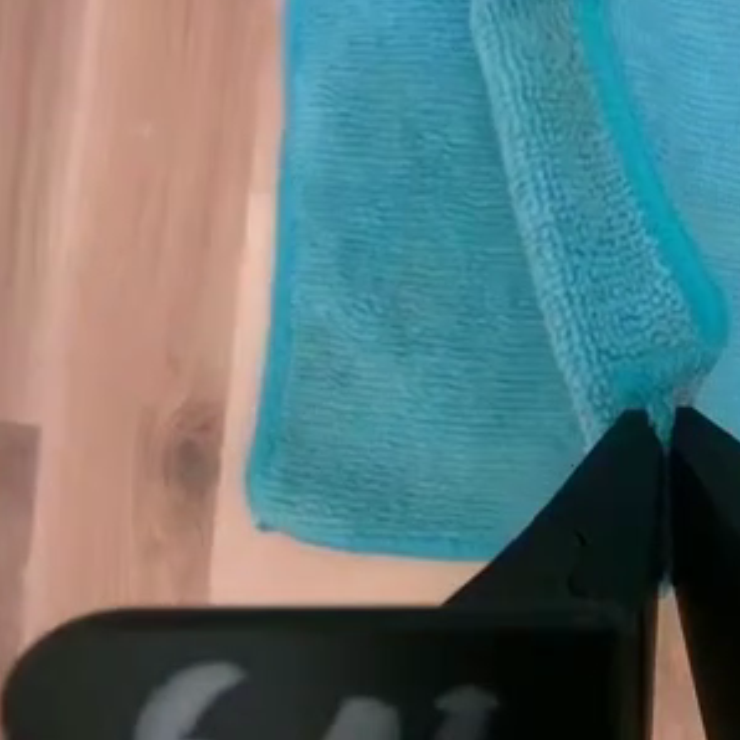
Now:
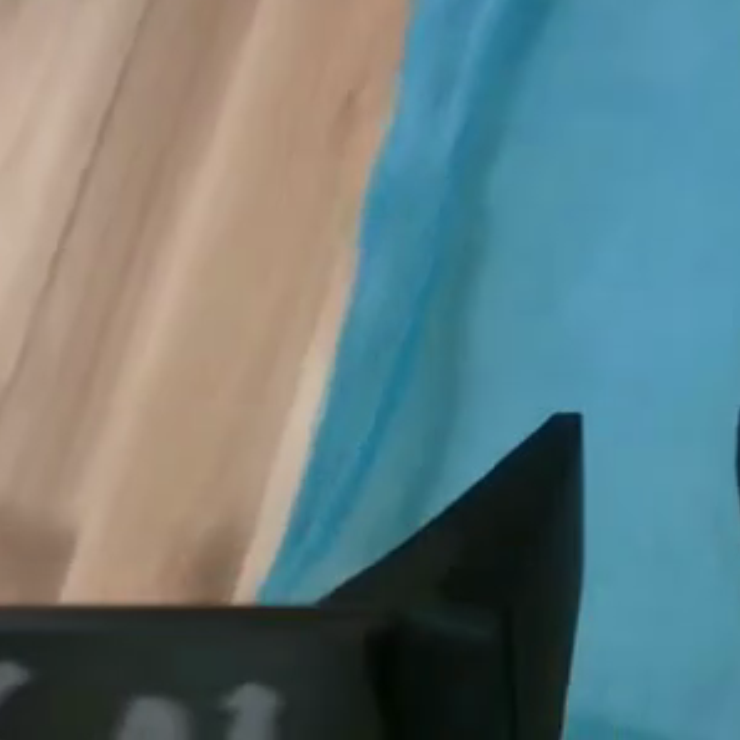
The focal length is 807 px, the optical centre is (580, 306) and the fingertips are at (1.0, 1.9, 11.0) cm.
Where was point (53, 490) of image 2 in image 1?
[1, 391]
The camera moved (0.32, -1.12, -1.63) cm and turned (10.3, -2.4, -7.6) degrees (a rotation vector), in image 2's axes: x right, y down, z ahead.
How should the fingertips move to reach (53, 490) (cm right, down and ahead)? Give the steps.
Same point in image 1: (1, 391)
Lens distortion: small
With the camera's turn undone = (1, 391) rotated by (-10.3, 2.4, 7.6) degrees = (21, 461)
Shift in x = 21 - 53 = -32 px
Pixels from centre = 21 - 580 = -559 px
Depth = (focal length · move right - pixels from centre · move ahead) / shift = (807 · 0.32 - (-559) · (-1.63)) / (-32) = (258.24 - 911.17) / (-32) = -652.93 / (-32) = 20.4 cm
Right of the camera ≈ -13.5 cm
Down from the camera ≈ 4.7 cm
Offset = (right, down, depth) - fingertips = (-13.5, 4.7, 20.4) - (1.0, 1.9, 11.0) = (-14.5, 2.8, 9.4) cm
Between the fingers? no
